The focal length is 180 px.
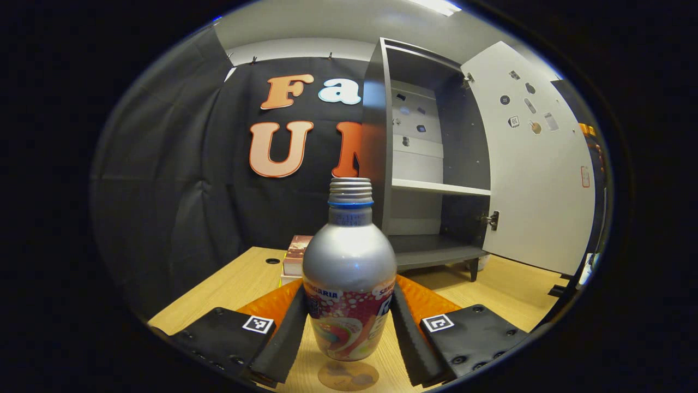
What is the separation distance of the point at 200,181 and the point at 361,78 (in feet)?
3.492

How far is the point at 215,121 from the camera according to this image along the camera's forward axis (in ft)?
2.060

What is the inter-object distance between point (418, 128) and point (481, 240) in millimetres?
555

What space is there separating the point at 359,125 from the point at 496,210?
67.8 centimetres

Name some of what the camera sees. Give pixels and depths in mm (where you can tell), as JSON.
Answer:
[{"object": "round brown coaster", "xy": [348, 375]}, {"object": "dark grey cabinet", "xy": [431, 164], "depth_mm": 652}, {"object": "silver bottle", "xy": [349, 273], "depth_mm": 83}]

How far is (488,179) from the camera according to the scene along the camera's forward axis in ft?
1.330

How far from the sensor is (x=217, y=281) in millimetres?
344

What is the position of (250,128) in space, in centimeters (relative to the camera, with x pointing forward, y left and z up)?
(70.7, 48.8, 38.9)

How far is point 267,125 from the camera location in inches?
27.87

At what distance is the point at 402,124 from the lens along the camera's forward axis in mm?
641

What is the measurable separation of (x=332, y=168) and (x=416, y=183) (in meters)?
0.467

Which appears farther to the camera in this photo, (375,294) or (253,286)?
(253,286)

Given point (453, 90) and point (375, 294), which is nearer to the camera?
point (375, 294)

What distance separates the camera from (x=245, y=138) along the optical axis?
2.331 ft

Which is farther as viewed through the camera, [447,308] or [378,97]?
[378,97]

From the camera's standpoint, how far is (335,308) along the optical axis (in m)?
0.083

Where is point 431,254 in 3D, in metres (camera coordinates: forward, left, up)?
(0.400, -0.222, -0.172)

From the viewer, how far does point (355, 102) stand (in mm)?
759
